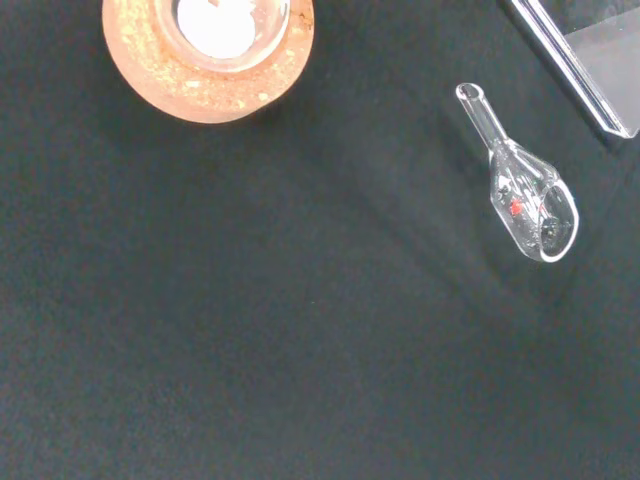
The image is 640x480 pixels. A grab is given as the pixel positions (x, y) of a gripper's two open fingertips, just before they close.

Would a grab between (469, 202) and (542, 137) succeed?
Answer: Yes

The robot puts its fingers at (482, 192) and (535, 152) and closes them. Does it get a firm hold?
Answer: Yes

